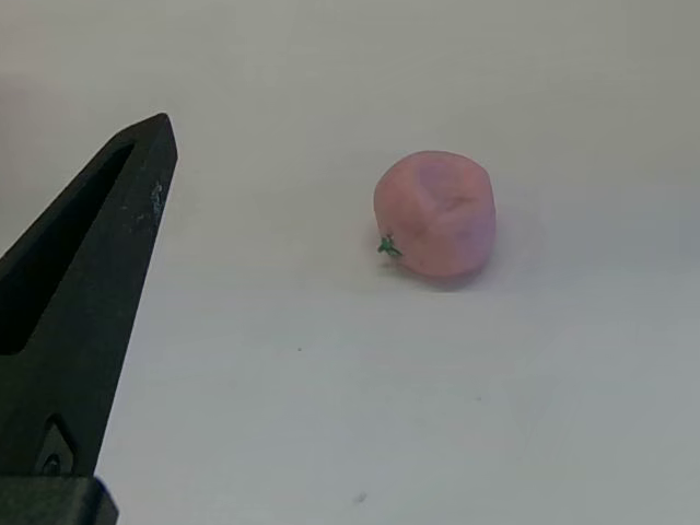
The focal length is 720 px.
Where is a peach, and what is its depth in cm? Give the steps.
Position in the image: (432, 200)
Edges: (434, 151), (434, 278)
Apparent size = 278 − 151 = 127 px
True size ≈ 6.9 cm
Distance = focal length × true size ÷ apparent size = 720 × 6.9 ÷ 127 = 39.1 cm
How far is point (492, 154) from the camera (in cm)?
46.8
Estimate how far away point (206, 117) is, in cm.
50.6
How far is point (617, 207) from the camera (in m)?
0.43
